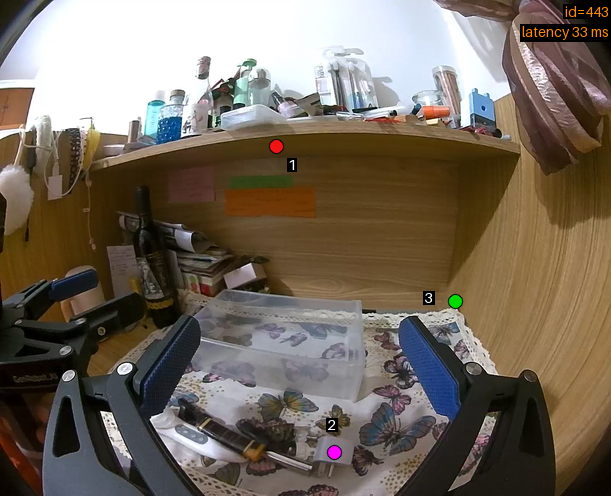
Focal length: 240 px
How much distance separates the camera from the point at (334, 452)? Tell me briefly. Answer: Roughly 16.8 cm.
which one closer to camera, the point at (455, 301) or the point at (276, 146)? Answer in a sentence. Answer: It's the point at (276, 146).
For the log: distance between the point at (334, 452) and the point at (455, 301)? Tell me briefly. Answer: Best guess: 36.2 cm.
